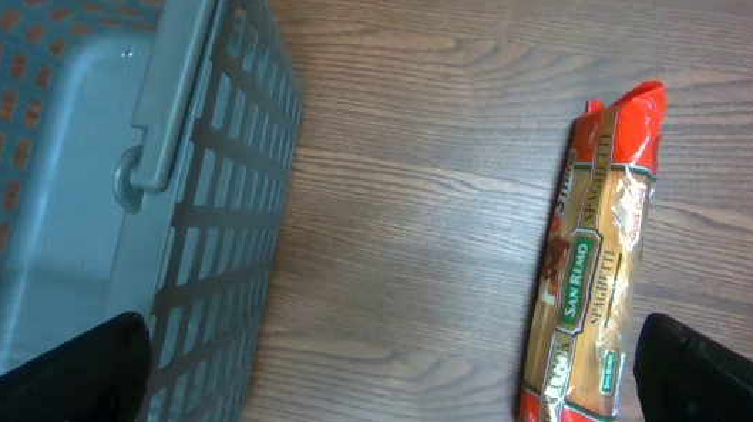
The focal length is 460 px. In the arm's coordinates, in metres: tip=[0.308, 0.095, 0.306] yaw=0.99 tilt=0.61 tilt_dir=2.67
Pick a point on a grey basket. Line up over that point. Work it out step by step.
Grey basket: at (116, 103)
Spot straight below the gripper: (410, 268)
Error right in the image: about -0.284 m
Error up in the image: about 0.153 m
Image right, in the arm's axes = (cos(yaw), sin(yaw)) = (cos(0.99), sin(0.99)) = (0.549, 0.836)
Image up, in the arm's axes = (-sin(yaw), cos(yaw)) = (-0.836, 0.549)
Move = error right * image right + error up * image up = -0.284 * (0.549, 0.836) + 0.153 * (-0.836, 0.549) = (-0.284, -0.153) m
New position = tip + move = (0.308, 0.095) + (-0.284, -0.153) = (0.024, -0.058) m
Distance to move = sqrt((-0.284)^2 + (-0.153)^2) = 0.323 m
Lined up to begin with (within 0.02 m)? 0.323 >= 0.02, so no
